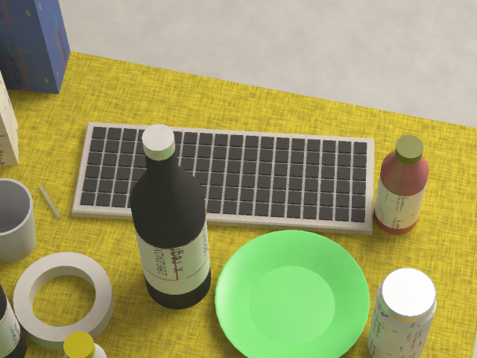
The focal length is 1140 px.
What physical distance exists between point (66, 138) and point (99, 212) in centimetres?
12.6

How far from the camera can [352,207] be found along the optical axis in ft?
4.42

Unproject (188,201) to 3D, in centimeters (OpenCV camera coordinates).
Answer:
(-5.0, 2.3, 113.3)

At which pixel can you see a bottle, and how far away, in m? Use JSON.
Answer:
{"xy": [170, 225], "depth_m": 1.137}

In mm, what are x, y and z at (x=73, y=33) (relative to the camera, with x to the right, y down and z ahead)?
(-349, -307, 2404)

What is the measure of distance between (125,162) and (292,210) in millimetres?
213

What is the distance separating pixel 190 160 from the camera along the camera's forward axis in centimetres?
138.4

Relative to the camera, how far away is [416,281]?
1.16 metres

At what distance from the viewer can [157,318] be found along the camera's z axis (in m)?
1.29

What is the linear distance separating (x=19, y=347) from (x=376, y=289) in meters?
0.41

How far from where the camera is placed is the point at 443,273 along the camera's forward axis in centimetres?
131.8

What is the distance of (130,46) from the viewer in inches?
93.86

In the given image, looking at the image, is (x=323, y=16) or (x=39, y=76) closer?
(x=39, y=76)

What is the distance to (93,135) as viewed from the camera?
1406 mm

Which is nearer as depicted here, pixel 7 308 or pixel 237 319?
pixel 7 308

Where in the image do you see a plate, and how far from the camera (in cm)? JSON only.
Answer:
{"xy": [292, 297], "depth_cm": 130.1}

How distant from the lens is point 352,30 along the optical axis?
2396mm

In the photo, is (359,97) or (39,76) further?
(359,97)

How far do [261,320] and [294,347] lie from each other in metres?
0.05
